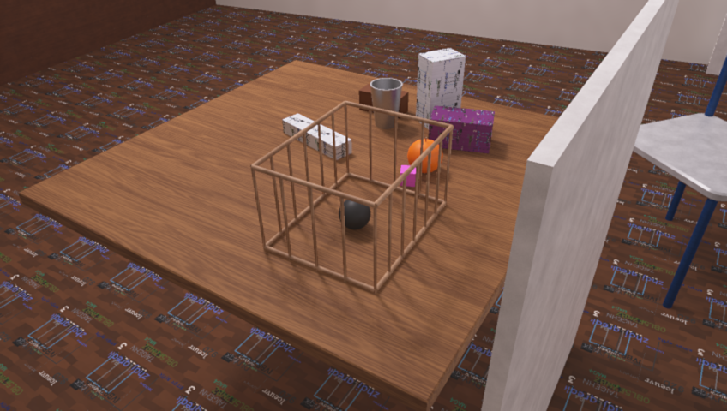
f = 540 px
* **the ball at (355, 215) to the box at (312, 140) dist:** 33.5 cm.
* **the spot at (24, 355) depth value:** 164.4 cm.
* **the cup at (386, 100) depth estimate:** 122.5 cm.
